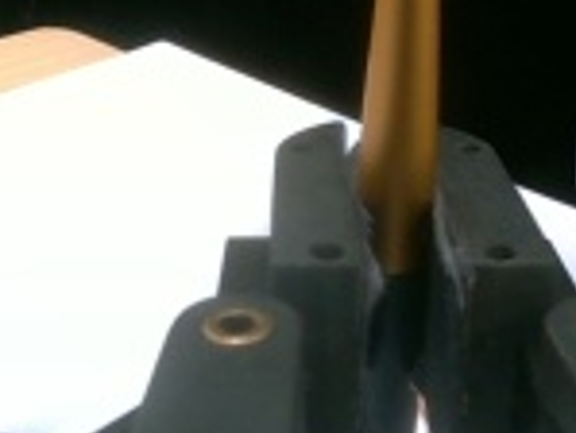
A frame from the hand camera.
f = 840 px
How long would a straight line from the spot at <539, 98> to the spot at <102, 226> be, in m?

0.786 metres

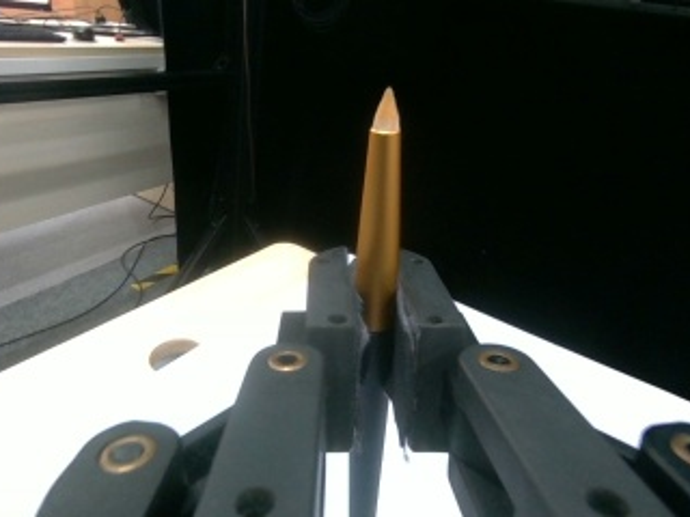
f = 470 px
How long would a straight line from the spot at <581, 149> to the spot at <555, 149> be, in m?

0.045 metres

